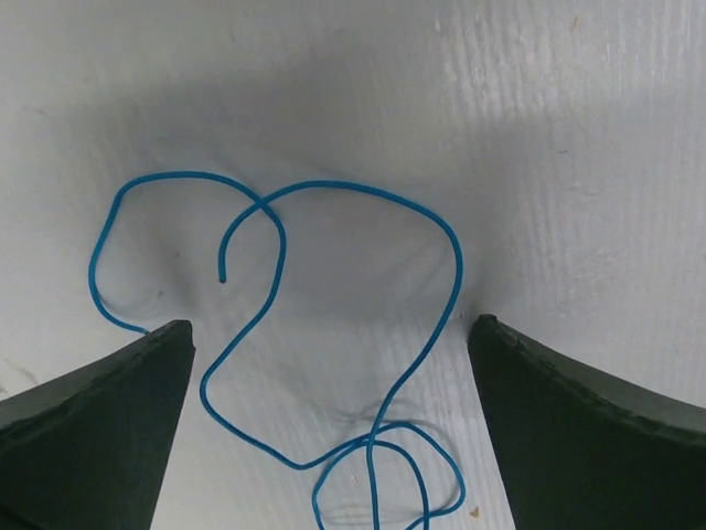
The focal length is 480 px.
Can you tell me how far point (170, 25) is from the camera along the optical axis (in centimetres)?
12.4

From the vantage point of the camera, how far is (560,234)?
14.6cm

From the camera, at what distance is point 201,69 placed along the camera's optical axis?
0.128 m

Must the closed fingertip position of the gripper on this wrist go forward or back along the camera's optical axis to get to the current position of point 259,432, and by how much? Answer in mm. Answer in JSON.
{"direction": "forward", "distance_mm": 35}

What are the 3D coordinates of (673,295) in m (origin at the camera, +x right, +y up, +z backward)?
(0.102, -0.010, -0.154)

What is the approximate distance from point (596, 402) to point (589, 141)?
82mm

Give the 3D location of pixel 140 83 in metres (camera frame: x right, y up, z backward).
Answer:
(-0.060, 0.051, -0.130)

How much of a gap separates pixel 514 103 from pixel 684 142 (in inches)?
1.93

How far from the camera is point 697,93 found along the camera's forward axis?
0.422 feet

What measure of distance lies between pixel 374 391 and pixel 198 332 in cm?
6.7

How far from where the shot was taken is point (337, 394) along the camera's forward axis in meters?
0.175

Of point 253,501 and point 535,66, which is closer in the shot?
point 535,66

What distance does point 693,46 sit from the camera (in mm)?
124

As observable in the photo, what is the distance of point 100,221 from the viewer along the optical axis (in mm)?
148

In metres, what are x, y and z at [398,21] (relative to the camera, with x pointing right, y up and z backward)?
(0.011, 0.063, -0.122)

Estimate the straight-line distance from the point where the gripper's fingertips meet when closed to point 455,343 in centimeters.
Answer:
4.7

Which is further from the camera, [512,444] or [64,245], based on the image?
[64,245]

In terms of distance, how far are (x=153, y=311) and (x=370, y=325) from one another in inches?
2.96

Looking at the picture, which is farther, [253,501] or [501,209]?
[253,501]

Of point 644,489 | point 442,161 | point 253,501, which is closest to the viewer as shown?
point 644,489

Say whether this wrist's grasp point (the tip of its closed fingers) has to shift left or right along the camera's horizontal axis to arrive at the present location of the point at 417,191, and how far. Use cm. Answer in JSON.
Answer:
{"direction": "right", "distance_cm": 2.8}

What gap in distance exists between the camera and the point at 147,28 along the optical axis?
0.124 meters

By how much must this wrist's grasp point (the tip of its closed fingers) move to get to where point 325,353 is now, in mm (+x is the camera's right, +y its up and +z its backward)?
(-1, -14, -18)

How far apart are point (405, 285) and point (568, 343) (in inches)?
2.36

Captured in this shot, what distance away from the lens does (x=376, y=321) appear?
0.529 ft

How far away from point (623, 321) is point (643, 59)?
8.0cm

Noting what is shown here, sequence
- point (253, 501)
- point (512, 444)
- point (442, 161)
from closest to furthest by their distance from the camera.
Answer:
1. point (512, 444)
2. point (442, 161)
3. point (253, 501)
